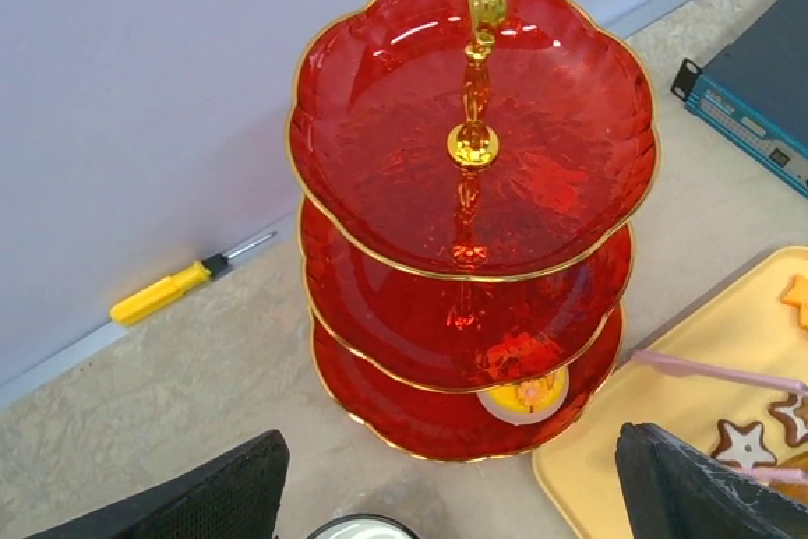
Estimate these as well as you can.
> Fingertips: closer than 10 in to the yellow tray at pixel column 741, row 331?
No
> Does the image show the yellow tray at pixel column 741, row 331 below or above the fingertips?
Above
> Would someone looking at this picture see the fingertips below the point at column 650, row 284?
Yes
